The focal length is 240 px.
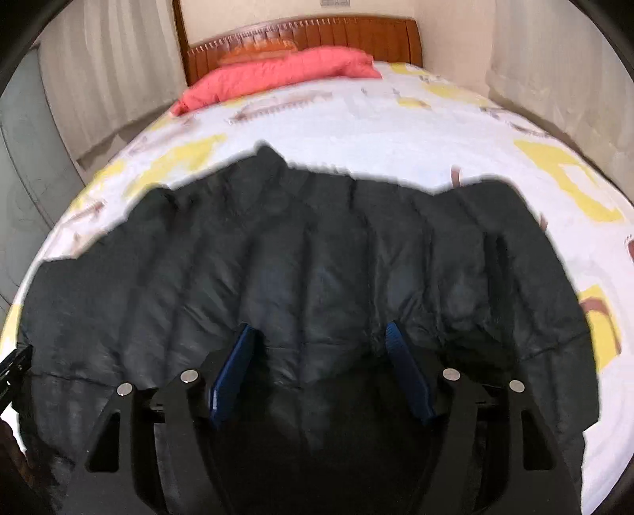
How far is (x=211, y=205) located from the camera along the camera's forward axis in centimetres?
20.6

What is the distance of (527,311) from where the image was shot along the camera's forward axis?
0.349 ft

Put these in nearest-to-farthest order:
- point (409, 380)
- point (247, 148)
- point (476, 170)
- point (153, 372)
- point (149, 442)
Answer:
1. point (149, 442)
2. point (409, 380)
3. point (153, 372)
4. point (476, 170)
5. point (247, 148)

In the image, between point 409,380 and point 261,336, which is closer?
point 409,380

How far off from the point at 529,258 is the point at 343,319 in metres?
0.131

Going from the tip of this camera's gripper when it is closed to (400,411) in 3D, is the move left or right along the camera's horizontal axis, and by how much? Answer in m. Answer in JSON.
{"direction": "right", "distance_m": 0.036}

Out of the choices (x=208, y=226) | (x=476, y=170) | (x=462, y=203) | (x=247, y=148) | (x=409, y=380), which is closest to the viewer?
(x=409, y=380)

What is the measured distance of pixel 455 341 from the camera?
11.2cm

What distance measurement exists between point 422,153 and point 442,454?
31.0 cm

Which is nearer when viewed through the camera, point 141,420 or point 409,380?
point 141,420

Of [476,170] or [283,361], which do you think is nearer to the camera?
[283,361]

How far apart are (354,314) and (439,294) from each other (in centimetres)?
5.0

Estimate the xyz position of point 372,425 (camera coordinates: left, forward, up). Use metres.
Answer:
(-0.024, 0.093, -0.073)

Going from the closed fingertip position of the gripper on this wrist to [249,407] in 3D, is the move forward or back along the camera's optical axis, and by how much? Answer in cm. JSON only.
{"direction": "back", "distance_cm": 2.6}

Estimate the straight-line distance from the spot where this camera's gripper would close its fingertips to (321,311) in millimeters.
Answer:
13

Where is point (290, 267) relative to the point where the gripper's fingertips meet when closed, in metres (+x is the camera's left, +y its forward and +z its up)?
(0.021, 0.030, 0.036)

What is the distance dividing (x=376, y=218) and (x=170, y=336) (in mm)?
168

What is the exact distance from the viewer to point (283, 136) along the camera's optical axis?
1.120 feet

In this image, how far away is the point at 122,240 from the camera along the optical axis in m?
0.199

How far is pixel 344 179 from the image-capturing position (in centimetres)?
20.7

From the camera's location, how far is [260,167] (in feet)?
0.729

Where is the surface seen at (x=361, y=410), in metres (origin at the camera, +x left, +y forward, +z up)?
(-0.019, 0.099, -0.067)

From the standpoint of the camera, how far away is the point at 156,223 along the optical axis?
0.654 ft

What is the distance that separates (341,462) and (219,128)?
59.2 centimetres

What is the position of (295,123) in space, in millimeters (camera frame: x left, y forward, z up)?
(46, 376, 251)

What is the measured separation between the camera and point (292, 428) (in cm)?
9.7

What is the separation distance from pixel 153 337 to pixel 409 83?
957 millimetres
